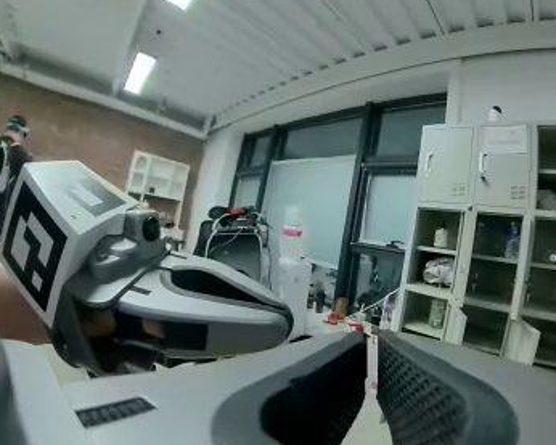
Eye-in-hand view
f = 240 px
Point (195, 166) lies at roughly 5.06 m from the camera.
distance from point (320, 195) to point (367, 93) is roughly 1.24 m
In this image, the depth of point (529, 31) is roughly 0.81 m.
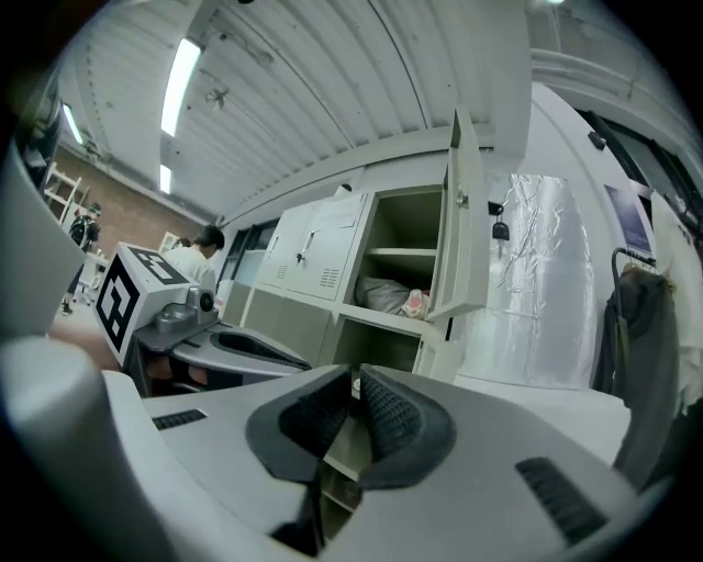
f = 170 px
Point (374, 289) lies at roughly 0.56 m from the camera.
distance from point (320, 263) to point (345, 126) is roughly 1.50 m
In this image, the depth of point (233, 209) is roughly 3.30 m.
